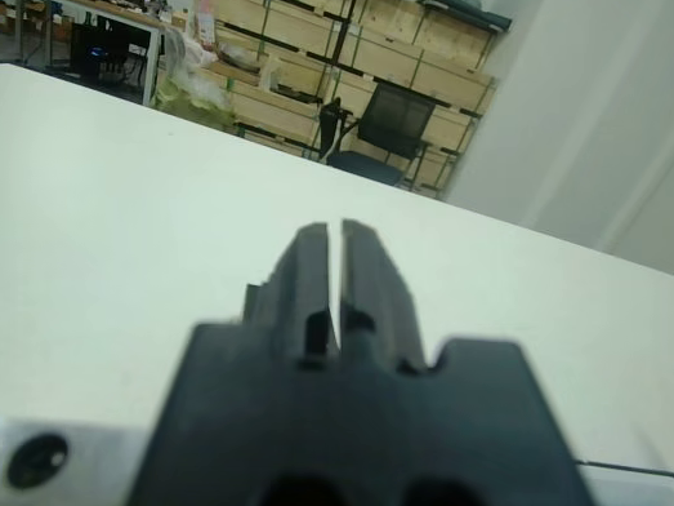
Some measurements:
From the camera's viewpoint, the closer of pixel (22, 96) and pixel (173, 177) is pixel (173, 177).
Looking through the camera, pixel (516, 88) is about 2.432 metres away.
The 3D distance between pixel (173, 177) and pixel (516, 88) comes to 2.589 metres.
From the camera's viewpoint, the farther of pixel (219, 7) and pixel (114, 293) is pixel (219, 7).
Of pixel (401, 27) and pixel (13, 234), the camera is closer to pixel (13, 234).
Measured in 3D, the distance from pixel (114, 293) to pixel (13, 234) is 0.086 metres.
